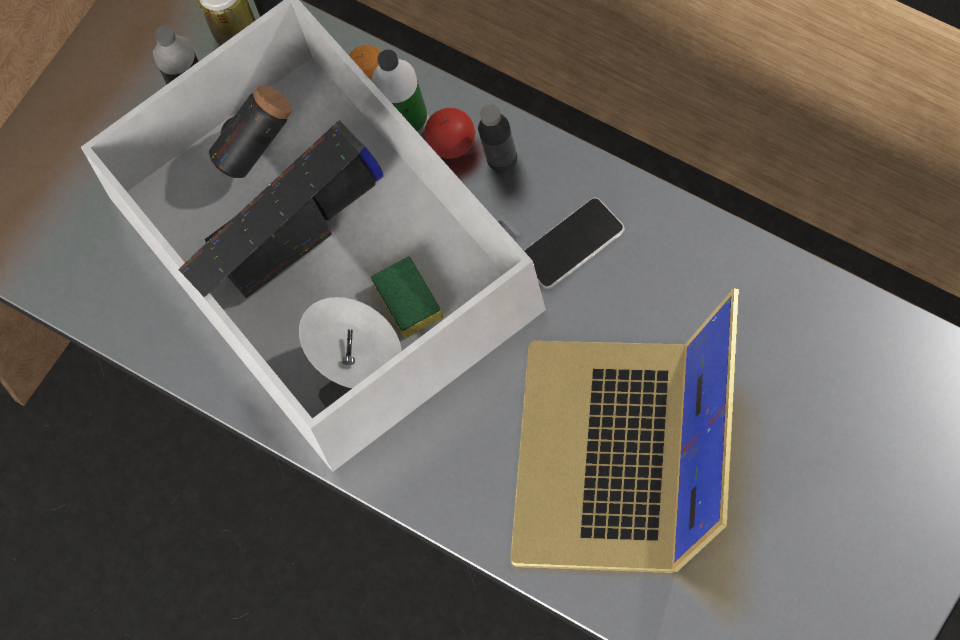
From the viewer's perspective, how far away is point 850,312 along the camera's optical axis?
154.38 inches

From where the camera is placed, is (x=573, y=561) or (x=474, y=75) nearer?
(x=573, y=561)

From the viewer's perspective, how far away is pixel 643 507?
3.825 m

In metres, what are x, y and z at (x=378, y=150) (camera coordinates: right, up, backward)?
(-0.157, 0.263, -4.136)

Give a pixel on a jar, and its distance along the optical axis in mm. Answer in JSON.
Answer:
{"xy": [250, 132], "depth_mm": 4041}

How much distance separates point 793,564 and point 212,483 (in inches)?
49.43

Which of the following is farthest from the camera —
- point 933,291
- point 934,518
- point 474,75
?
point 474,75

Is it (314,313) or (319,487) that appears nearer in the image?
(314,313)

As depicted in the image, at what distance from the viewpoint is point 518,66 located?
4.834m

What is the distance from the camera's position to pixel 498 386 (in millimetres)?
3948

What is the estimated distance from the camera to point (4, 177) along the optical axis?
4209 millimetres

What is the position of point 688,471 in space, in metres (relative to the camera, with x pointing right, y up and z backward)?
(0.296, -0.215, -3.787)

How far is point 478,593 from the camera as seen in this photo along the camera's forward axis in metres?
4.491

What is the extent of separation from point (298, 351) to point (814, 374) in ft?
2.528

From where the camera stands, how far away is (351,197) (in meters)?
4.060

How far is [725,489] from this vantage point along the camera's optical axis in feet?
11.844

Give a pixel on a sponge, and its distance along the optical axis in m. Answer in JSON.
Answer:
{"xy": [407, 297], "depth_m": 3.987}

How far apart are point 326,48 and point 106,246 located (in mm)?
461

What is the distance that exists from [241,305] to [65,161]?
0.398 meters
